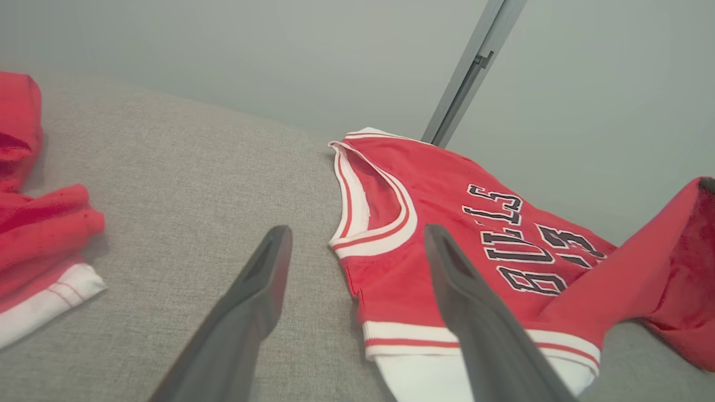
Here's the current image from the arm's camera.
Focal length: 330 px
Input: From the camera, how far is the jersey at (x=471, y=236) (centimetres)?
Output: 28.2 cm
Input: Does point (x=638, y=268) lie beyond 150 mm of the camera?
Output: Yes
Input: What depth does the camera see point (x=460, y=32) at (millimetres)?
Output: 615 mm
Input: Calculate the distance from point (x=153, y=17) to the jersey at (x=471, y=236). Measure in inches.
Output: 22.9 in
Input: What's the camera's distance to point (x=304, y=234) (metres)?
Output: 0.230 m
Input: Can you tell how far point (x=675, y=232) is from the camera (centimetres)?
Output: 27.6 cm
